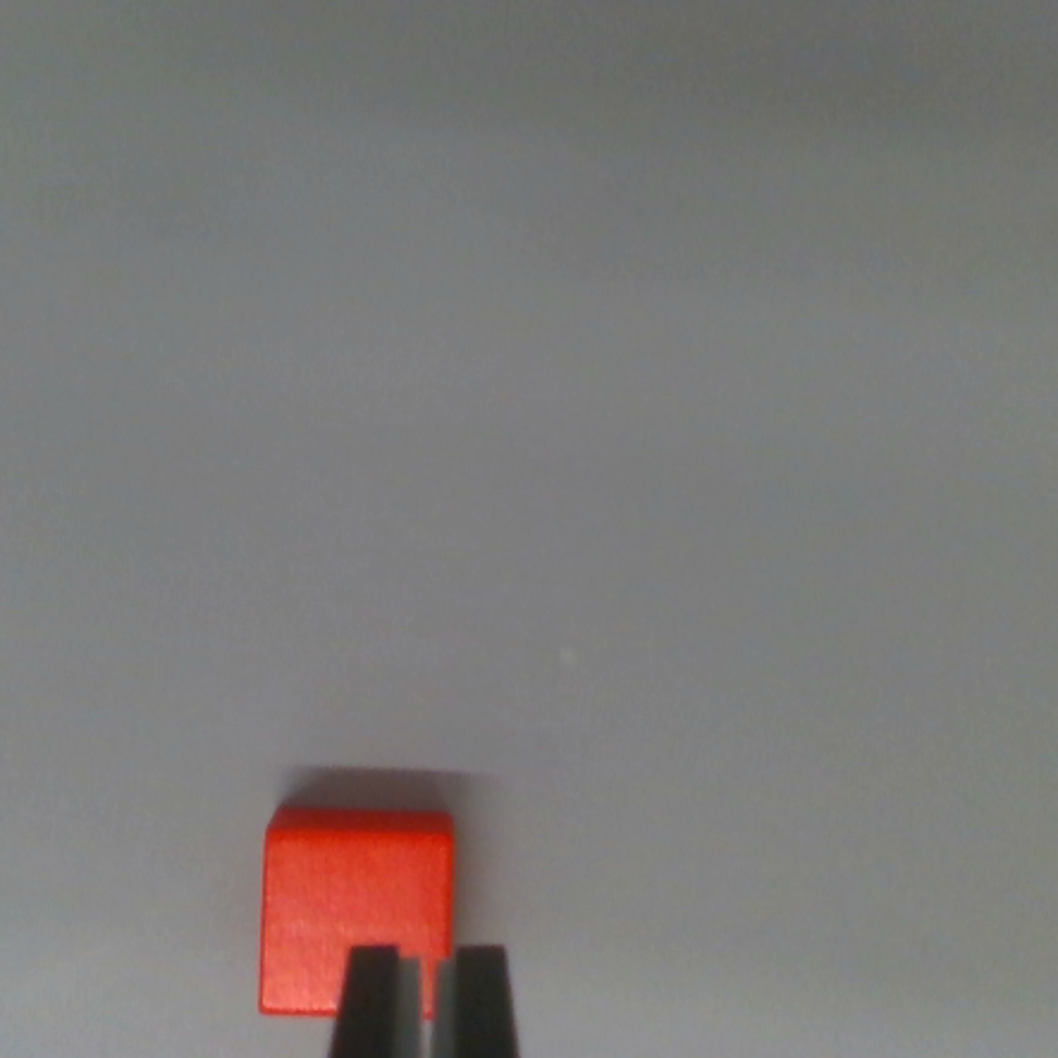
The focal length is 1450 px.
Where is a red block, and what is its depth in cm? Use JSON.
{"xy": [352, 877], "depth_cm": 34.1}
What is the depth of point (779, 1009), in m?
0.36
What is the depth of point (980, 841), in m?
0.36
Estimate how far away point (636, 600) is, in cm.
36.0
